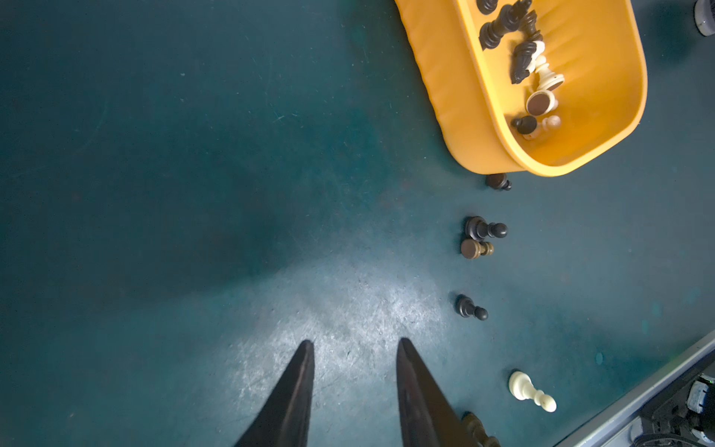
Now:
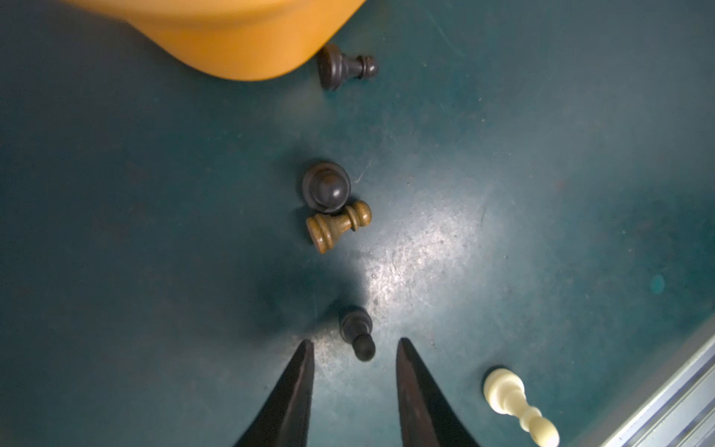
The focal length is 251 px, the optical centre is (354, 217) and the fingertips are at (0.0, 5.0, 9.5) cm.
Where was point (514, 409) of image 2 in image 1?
[529, 393]
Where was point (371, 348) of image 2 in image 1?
[485, 315]
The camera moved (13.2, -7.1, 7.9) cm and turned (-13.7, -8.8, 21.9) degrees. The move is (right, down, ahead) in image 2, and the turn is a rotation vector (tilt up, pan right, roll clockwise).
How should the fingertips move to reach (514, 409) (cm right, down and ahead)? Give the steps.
In image 1: (529, 393)
Lens distortion: small
Corrected for the turn = (529, 393) rotated by (13.7, 8.8, -21.9) degrees = (617, 250)
Parallax in y = 250 − 409 = -159 px
Pixels from centre = 250 − 217 = 33 px
Depth = (focal length × move down − pixels from centre × move ahead) / parallax = (251 × (-7.1) − 33 × 7.9) / (-159) = (-1782.1 − 260.7) / (-159) = -2042.8 / (-159) = 12.8 cm
Right of the camera ≈ 8.2 cm
Down from the camera ≈ 9.2 cm
From the fingertips = (right, down, depth) − fingertips = (8.2, 9.2, 12.8) − (0.0, 5.0, 9.5) = (8.2, 4.2, 3.3) cm
Between the fingers? no
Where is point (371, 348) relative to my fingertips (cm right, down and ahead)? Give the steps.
In image 1: (485, 315)
Lens distortion: small
Corrected for the turn = (485, 315) rotated by (13.7, 8.8, -21.9) degrees = (550, 193)
Parallax in x = 550 − 371 = 179 px
Pixels from centre = 550 − 354 = 196 px
Depth = (focal length × move right − pixels from centre × move ahead) / parallax = (251 × 13.2 − 196 × 7.9) / 179 = (3313.2 − 1548.4) / 179 = 1764.8 / 179 = 9.9 cm
Right of the camera ≈ 0.7 cm
Down from the camera ≈ 4.8 cm
From the fingertips = (right, down, depth) − fingertips = (0.7, 4.8, 9.9) − (0.0, 5.0, 9.5) = (0.7, -0.2, 0.4) cm
Between the fingers? yes
